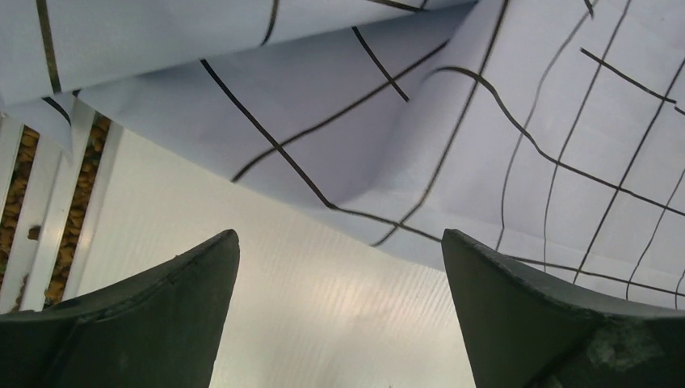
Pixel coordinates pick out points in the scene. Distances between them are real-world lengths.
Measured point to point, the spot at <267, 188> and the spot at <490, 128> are 0.14 m apart.
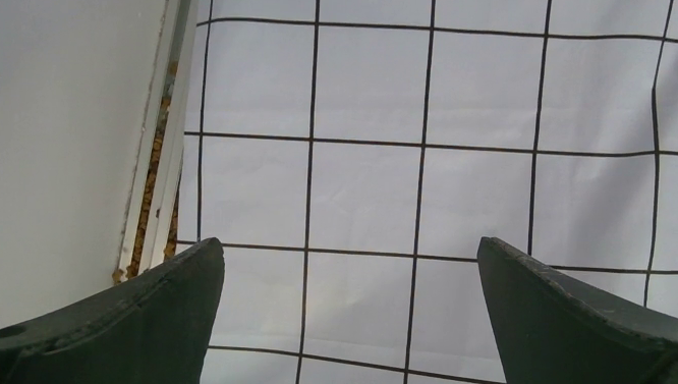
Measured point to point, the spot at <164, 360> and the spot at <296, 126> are 0.24 m apart.
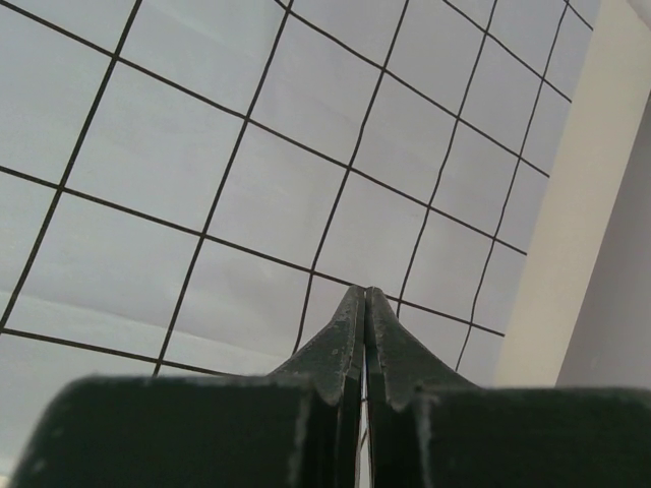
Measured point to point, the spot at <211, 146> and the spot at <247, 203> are 0.04 m apart.
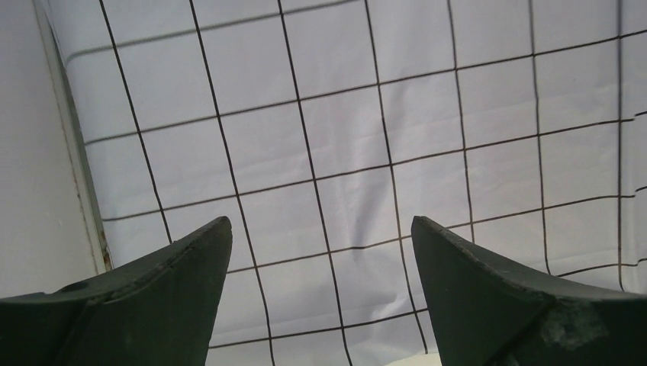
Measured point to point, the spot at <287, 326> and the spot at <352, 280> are 0.09 m apart.
